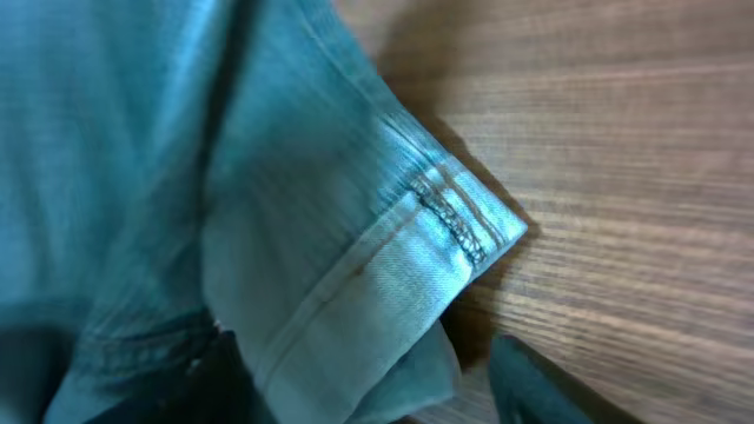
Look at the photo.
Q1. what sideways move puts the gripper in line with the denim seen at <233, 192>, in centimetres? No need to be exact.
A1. Left by 6 cm.

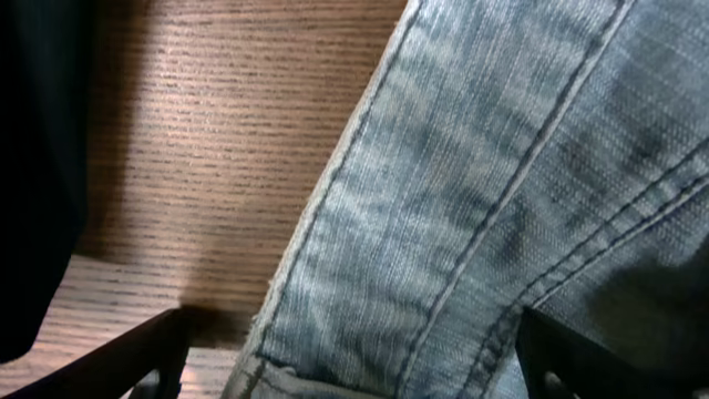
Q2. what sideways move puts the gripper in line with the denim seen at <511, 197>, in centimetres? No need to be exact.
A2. Right by 4 cm.

